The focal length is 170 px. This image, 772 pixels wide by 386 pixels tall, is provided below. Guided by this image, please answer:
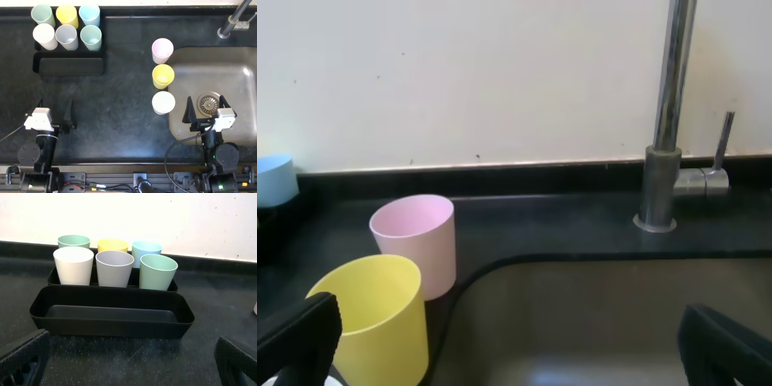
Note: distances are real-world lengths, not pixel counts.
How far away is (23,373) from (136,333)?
21.8cm

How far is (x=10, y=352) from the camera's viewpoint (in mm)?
70

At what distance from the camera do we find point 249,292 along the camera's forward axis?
0.46m

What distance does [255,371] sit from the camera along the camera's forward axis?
7.0 centimetres

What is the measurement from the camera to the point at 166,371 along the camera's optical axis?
24.7cm

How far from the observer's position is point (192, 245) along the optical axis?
0.48 meters

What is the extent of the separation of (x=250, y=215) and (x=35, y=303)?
53.9 centimetres

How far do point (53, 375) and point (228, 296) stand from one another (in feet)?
1.35

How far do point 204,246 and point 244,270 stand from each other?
0.503 ft

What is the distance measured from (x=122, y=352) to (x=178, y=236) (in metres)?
0.34

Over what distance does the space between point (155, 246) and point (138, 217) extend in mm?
82

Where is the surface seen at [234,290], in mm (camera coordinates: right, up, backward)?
(279, -2, -460)

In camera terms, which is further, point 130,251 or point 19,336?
point 130,251

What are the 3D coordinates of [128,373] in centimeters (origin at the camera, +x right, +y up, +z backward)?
(0.0, -11.5, -23.7)

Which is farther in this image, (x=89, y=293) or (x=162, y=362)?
(x=89, y=293)

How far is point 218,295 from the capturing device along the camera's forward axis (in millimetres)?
428

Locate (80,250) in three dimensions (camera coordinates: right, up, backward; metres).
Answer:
(-0.099, 0.080, -0.356)

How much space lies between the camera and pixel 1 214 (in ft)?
1.35

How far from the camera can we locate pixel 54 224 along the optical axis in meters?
0.43

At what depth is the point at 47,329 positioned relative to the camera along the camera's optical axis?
265mm

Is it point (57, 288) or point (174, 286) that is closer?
point (57, 288)

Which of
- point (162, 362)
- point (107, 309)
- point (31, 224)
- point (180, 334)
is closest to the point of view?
point (162, 362)

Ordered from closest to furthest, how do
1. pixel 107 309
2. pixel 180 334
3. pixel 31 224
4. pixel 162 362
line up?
pixel 162 362
pixel 180 334
pixel 107 309
pixel 31 224
